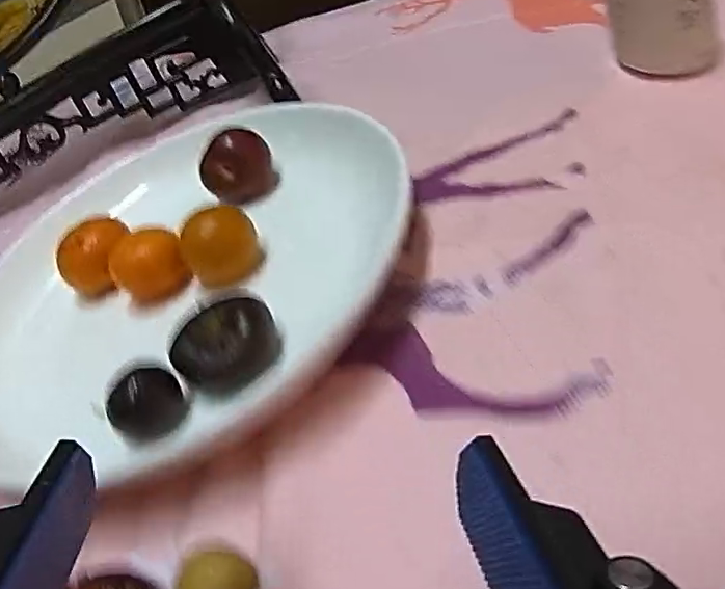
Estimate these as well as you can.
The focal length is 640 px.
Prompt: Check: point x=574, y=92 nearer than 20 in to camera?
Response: yes

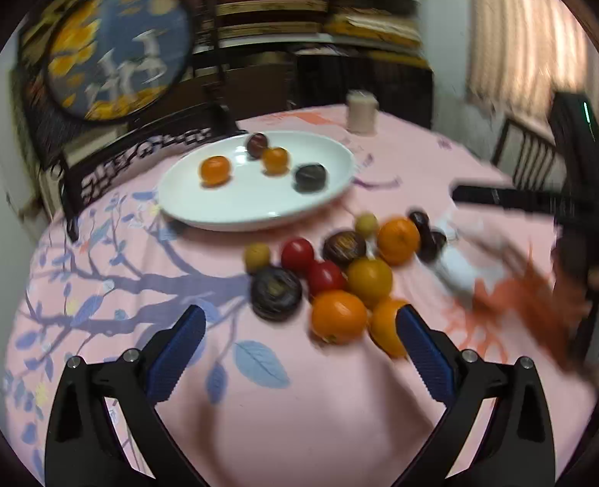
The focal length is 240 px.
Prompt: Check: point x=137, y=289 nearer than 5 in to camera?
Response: no

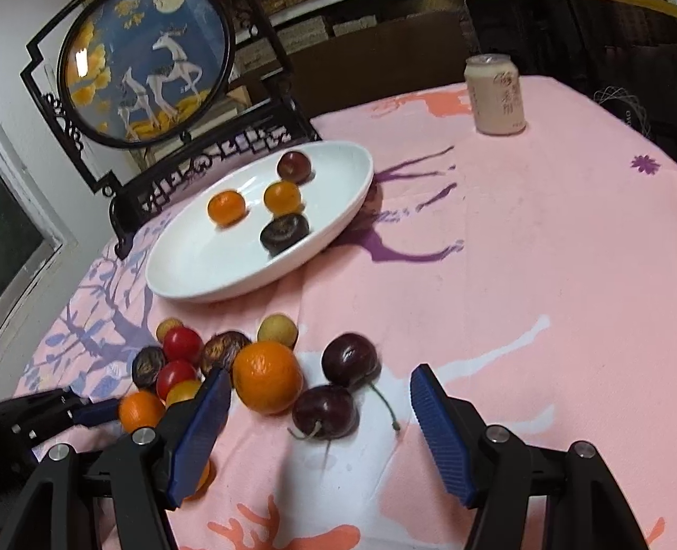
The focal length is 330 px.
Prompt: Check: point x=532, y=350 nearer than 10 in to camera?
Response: yes

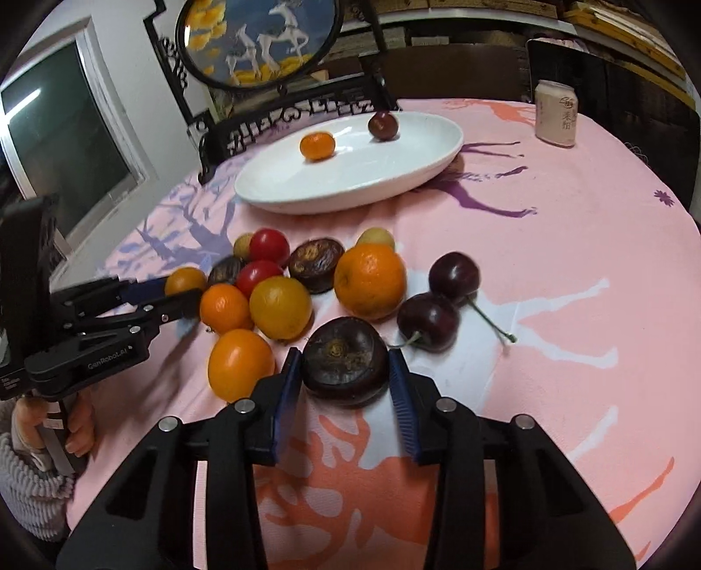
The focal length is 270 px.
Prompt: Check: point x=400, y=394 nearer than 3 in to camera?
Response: no

